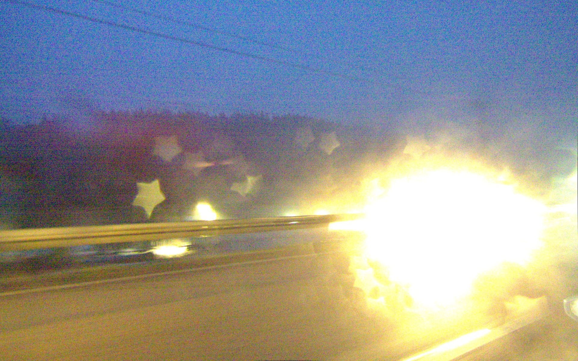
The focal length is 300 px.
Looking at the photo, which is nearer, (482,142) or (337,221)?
(337,221)

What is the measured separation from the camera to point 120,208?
883 inches

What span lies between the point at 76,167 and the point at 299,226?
70.2 ft

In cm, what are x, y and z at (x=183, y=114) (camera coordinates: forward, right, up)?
(2205, -804, 489)

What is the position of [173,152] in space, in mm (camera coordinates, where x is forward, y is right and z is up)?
(21602, -8580, 2118)

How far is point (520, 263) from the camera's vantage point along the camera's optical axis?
225 inches

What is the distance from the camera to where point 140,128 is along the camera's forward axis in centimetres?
2115

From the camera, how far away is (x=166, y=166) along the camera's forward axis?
22.4 meters

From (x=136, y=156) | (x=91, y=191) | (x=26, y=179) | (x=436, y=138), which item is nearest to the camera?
(x=436, y=138)

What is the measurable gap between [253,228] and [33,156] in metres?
17.4

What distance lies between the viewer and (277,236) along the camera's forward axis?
27.8 m

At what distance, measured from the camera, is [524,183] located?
6.14 meters

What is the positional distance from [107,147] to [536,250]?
22.1 metres

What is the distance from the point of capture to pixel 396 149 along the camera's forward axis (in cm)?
981

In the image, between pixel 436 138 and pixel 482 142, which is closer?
pixel 436 138

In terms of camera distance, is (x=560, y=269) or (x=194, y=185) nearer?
(x=560, y=269)

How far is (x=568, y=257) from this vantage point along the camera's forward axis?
20.7 ft

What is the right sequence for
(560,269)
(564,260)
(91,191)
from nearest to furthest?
(560,269) < (564,260) < (91,191)

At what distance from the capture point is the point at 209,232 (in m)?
6.03

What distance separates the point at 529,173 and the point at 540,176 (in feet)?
0.61

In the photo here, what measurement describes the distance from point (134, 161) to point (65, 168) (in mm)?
4599

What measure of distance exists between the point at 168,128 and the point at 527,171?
69.7 feet

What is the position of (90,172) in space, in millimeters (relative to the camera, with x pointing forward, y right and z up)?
(21484, -14569, 733)
